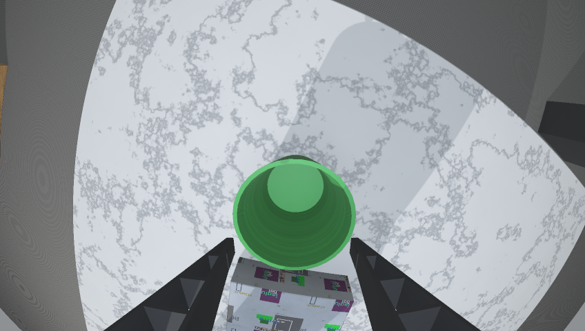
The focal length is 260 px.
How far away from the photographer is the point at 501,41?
3.110 feet

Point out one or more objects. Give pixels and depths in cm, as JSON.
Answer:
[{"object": "box", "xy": [286, 299], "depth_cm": 22.4}, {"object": "cup", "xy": [294, 214], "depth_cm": 24.3}]

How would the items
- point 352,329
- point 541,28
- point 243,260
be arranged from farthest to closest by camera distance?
point 541,28
point 352,329
point 243,260

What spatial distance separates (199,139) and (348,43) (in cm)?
16.5

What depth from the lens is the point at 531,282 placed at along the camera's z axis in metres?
0.278

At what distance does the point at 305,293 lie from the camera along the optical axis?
0.743 ft

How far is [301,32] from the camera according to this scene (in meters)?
0.210

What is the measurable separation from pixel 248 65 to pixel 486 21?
4.701 ft

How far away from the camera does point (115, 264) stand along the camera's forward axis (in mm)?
278

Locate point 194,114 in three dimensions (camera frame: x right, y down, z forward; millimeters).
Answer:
(-92, -49, 230)

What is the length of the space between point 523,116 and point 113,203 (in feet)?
5.745

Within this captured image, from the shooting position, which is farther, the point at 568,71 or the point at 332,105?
the point at 568,71

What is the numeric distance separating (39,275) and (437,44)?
3515 millimetres

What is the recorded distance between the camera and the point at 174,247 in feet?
0.870

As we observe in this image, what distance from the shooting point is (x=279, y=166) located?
0.235 m

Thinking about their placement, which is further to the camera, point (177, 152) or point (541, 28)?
point (541, 28)

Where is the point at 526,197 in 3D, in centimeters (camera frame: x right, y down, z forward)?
(31.2, 4.3, 24.2)

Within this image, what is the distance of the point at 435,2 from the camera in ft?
3.051
